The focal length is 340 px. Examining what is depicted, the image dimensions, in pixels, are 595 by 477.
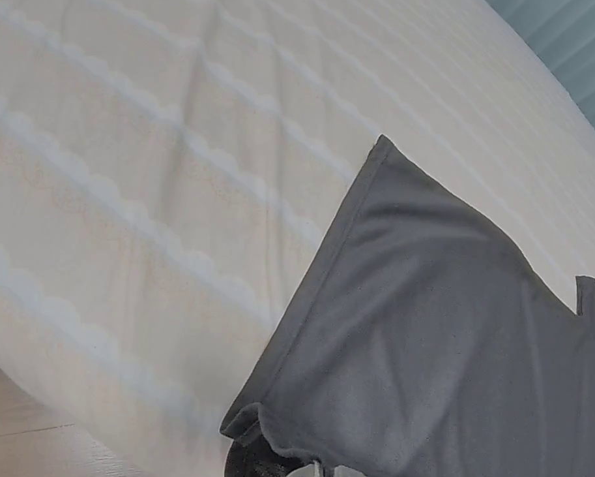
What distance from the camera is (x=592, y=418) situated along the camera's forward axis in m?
0.328

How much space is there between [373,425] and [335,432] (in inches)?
1.21

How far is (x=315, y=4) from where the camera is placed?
42.0cm

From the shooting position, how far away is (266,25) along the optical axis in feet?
1.166

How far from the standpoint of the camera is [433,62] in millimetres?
490

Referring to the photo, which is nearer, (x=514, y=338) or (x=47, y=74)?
(x=47, y=74)

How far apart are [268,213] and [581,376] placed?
0.469 meters

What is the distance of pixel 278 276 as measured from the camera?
0.238 metres

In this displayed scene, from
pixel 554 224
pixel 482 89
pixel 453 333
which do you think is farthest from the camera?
pixel 482 89

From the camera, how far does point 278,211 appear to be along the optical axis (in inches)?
10.28

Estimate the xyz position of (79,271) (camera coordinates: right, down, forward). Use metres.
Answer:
(-0.133, 0.016, 0.186)

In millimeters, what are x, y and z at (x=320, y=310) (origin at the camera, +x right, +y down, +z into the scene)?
(16, 50, 234)

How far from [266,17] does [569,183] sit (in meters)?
0.644

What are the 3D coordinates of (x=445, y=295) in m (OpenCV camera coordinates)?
(0.135, 0.049, 0.288)

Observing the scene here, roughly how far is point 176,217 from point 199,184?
0.032 meters

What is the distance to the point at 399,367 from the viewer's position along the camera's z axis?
23.8 cm

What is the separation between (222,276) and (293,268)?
0.053 metres

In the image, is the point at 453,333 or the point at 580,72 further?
the point at 580,72

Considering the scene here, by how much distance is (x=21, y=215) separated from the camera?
183 millimetres

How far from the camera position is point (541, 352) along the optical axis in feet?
1.065

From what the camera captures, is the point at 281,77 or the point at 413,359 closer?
the point at 413,359

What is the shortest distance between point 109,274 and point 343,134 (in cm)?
24.0

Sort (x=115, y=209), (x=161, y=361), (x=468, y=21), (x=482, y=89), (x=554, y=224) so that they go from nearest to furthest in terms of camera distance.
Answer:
(x=161, y=361), (x=115, y=209), (x=554, y=224), (x=482, y=89), (x=468, y=21)
